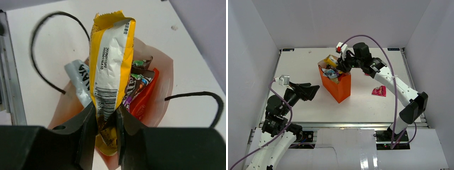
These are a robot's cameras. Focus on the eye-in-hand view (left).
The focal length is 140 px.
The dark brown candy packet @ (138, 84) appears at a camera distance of 23.8 cm.
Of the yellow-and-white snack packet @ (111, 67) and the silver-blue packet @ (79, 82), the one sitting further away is the silver-blue packet.
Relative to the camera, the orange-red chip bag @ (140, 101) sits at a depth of 24.6 cm.
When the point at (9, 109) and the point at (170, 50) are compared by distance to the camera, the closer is the point at (9, 109).
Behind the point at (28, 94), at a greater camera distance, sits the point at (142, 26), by 13.5 cm.
